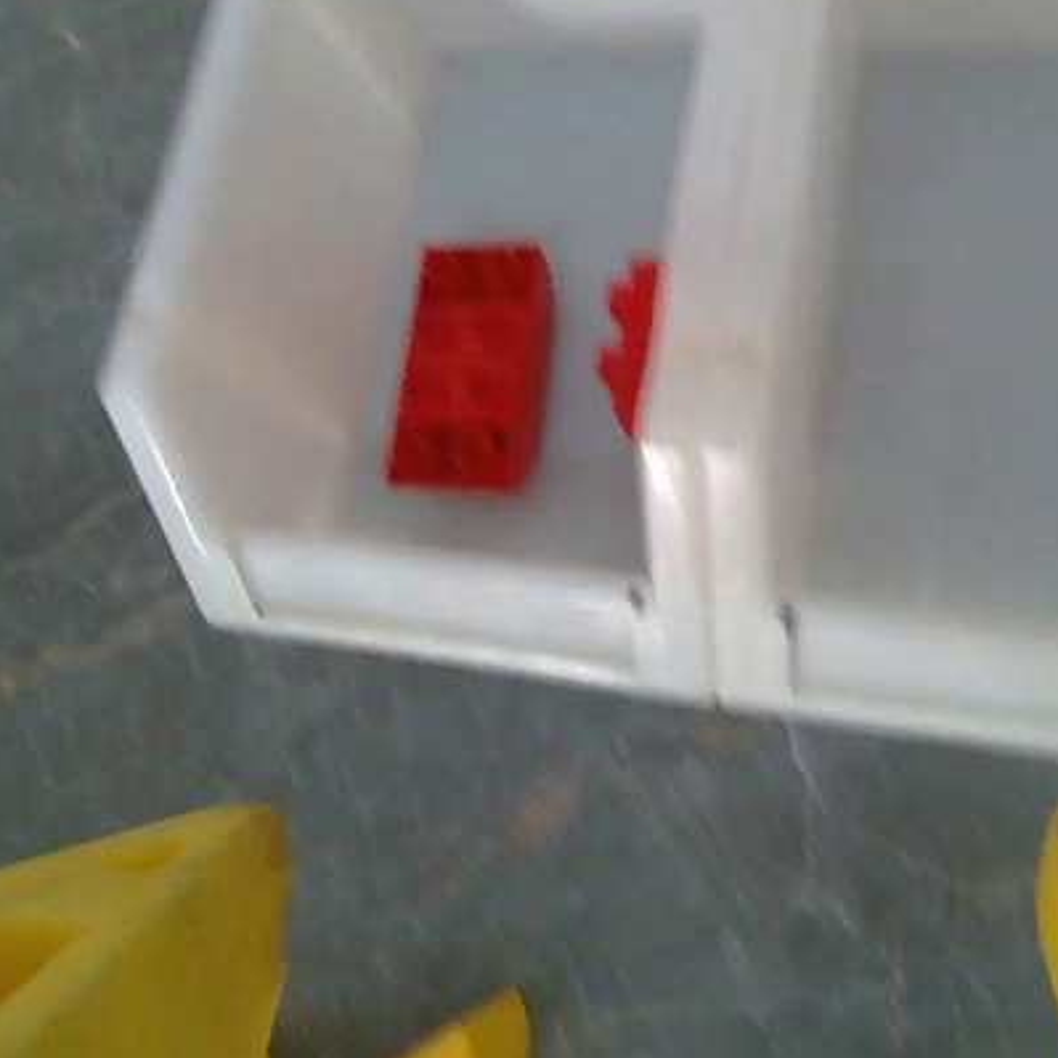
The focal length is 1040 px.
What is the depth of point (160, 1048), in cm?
7.1
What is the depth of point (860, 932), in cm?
22.0
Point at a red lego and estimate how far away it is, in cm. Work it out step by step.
Position in the image: (478, 353)
Edge pixels: (456, 490), (498, 242)
Apparent size = √((498 − 456)² + (490 − 242)²) = 252 px
Actual size ≈ 6.2 cm
Depth = focal length × actual size ÷ apparent size = 1040 × 6.2 ÷ 252 = 25.6 cm
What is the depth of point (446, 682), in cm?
25.4
